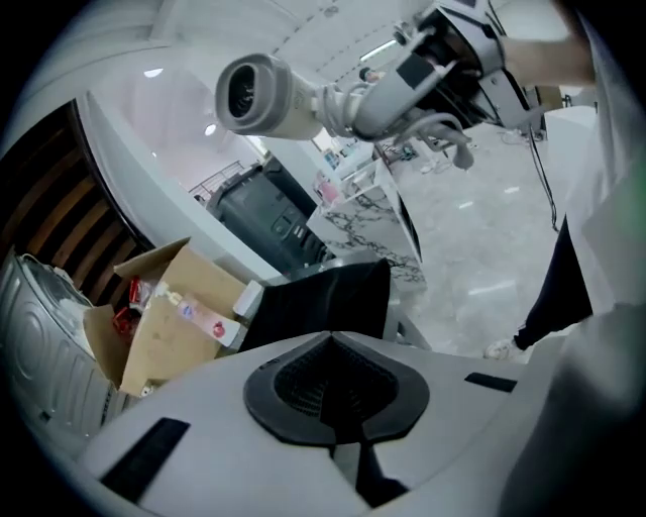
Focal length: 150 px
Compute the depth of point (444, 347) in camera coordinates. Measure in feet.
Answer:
Its depth is about 2.1 feet.
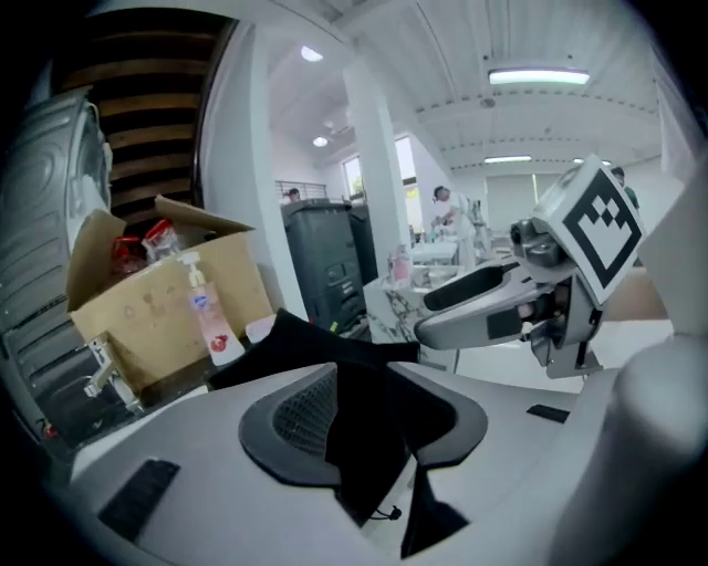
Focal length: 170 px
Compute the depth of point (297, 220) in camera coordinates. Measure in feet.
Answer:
Its depth is about 3.0 feet.
